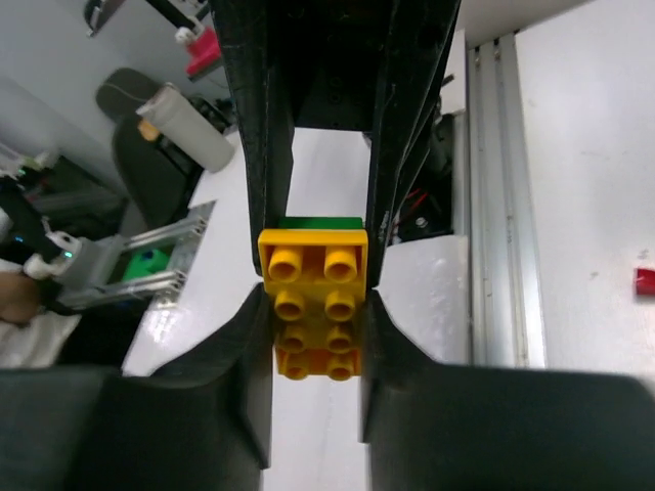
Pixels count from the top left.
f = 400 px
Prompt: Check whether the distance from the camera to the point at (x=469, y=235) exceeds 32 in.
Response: No

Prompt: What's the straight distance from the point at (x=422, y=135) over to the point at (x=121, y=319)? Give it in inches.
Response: 36.4 in

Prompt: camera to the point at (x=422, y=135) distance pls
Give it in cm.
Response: 17.2 cm

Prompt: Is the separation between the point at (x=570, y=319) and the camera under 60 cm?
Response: Yes

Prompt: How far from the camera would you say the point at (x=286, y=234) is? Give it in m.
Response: 0.127 m

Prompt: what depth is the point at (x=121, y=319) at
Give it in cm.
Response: 90.2 cm

